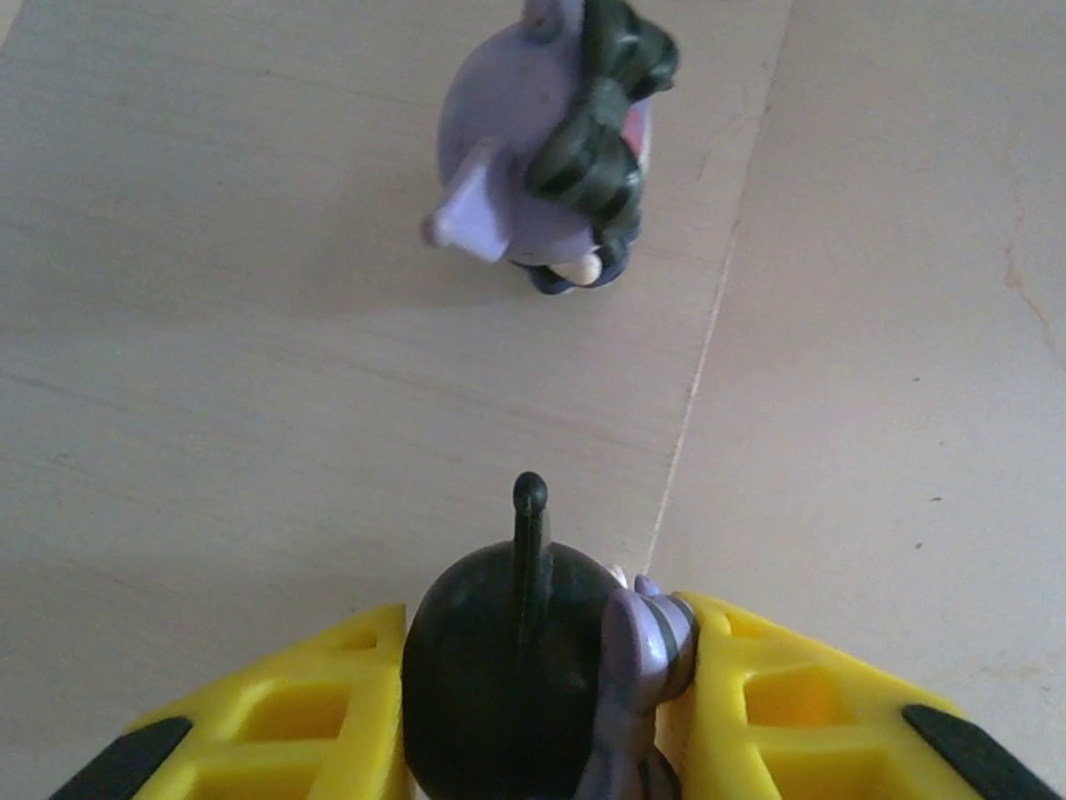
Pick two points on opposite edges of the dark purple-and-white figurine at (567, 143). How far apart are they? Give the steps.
True size ≈ 3.2 cm
Endpoints: (441, 113), (647, 162)
Size in the image = √((647 − 441)² + (162 − 113)²) = 212 px
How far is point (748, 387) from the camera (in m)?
0.19
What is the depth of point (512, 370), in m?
0.14
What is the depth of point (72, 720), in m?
0.14
